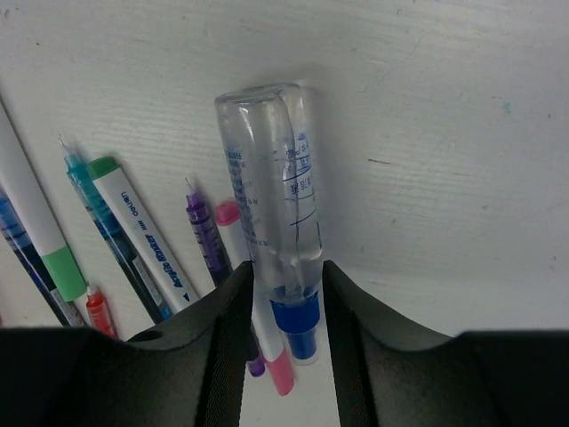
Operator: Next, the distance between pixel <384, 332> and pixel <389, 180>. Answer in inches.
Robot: 3
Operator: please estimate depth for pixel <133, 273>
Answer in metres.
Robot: 0.18
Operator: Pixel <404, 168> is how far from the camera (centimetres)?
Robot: 15
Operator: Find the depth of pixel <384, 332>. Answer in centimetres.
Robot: 8
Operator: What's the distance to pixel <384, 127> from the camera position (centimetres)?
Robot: 14
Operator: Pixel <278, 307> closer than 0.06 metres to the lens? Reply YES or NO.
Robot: NO.
